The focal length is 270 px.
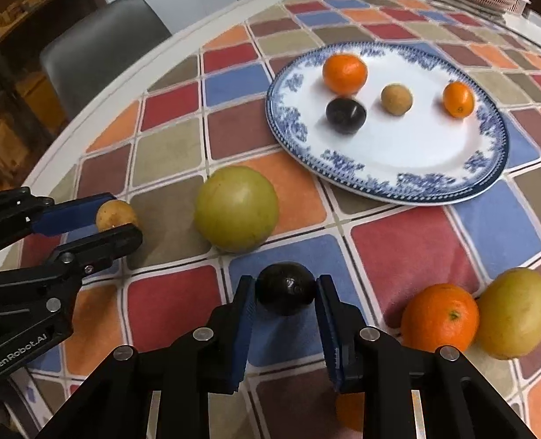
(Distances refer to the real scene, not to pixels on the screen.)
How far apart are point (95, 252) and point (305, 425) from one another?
0.137 m

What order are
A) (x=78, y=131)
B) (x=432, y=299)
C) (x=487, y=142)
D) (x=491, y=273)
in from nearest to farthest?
(x=432, y=299)
(x=491, y=273)
(x=487, y=142)
(x=78, y=131)

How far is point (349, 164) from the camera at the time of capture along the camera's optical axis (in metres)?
0.171

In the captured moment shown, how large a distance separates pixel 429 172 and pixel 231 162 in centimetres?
14.5

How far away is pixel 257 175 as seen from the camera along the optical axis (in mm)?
146

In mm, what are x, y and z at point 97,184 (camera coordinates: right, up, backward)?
(-169, 33, -224)

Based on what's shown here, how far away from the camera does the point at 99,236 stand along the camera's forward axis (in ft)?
0.382

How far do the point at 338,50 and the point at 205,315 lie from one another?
280mm

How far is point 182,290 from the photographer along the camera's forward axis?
160 millimetres

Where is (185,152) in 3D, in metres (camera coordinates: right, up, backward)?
(-0.073, 0.057, -0.219)

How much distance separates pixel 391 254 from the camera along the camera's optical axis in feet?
0.486

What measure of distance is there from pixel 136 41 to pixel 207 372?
855 millimetres

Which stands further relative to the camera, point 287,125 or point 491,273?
point 287,125

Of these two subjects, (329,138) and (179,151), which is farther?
(179,151)

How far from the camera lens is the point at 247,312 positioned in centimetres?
9.7

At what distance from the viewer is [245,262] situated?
162 mm

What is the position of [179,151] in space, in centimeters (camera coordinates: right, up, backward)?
(-8.0, 5.8, -22.1)

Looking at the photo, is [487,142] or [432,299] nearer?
[432,299]

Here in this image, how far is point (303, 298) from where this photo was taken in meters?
0.109

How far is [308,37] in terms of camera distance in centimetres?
29.5

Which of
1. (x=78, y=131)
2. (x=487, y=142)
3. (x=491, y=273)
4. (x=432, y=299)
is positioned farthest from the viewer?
(x=78, y=131)

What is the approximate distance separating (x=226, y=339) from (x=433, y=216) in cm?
14.7
